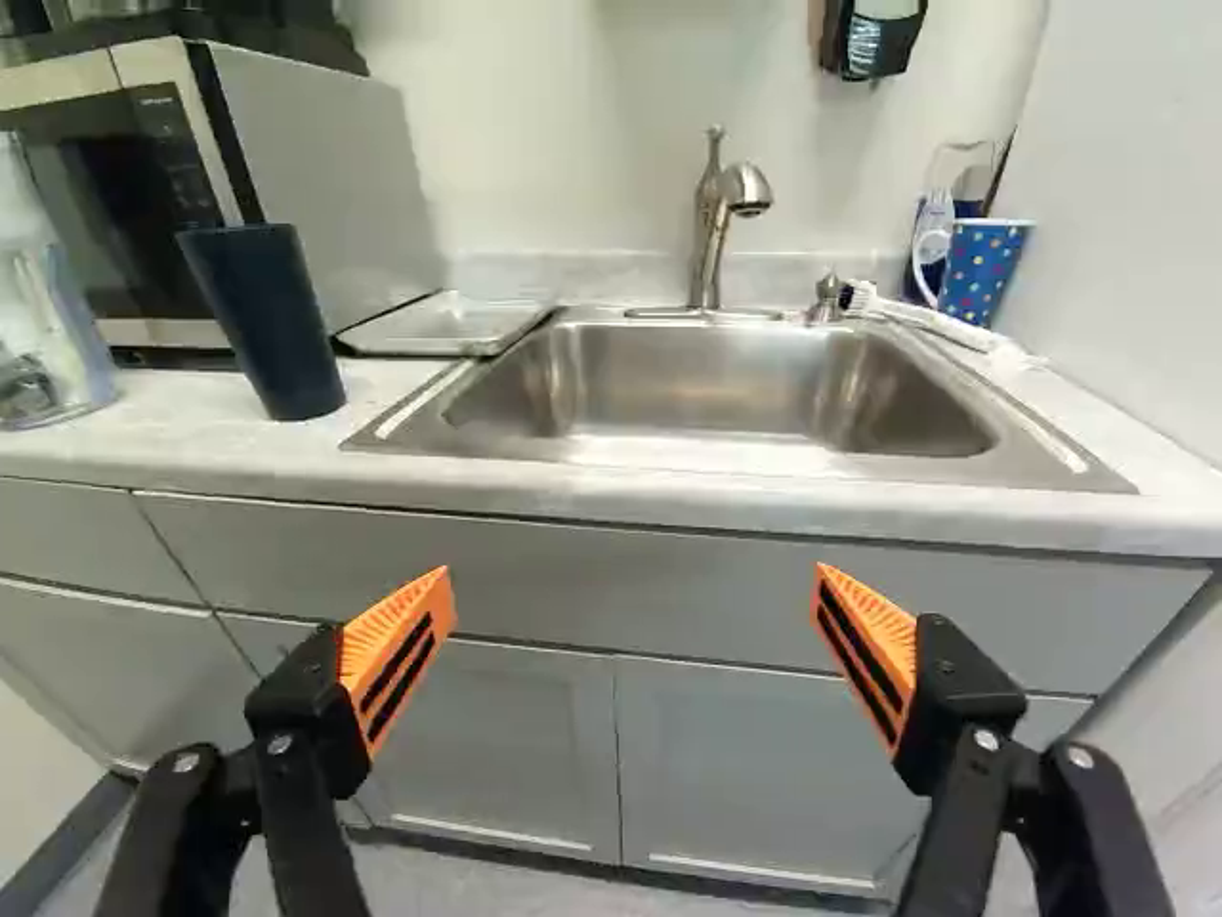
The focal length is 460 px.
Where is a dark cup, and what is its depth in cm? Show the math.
Position in the image: (277, 335)
Edge pixels: (227, 335), (315, 295)
Apparent size = √((315 − 227)² + (335 − 295)²) = 97 px
Physical size ≈ 8.1 cm
Depth = focal length × physical size / apparent size = 460 × 8.1 / 97 = 38.4 cm
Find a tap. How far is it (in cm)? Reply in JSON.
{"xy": [711, 230], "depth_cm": 64.8}
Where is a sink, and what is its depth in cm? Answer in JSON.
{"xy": [718, 394], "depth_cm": 76.3}
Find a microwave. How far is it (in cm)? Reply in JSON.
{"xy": [325, 165], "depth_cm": 54.8}
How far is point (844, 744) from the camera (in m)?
0.437
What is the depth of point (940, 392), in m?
0.505
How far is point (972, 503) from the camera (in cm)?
31.8
